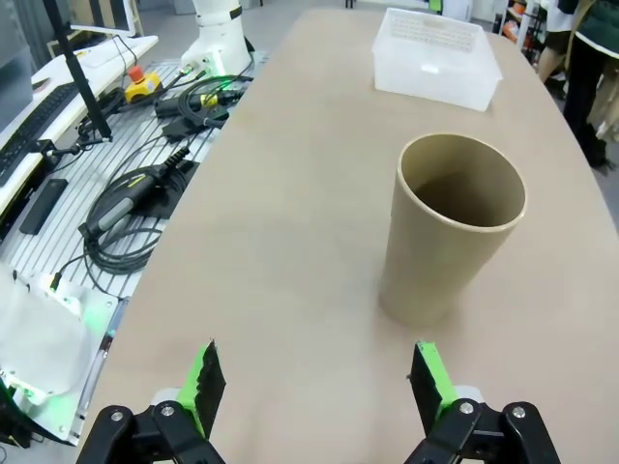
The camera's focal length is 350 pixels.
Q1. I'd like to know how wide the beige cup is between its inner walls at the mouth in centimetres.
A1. 8.1 cm

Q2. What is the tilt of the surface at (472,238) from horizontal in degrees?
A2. 87 degrees

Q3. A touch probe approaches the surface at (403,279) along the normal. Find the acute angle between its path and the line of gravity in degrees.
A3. 86 degrees

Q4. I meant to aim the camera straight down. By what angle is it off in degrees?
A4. 37 degrees

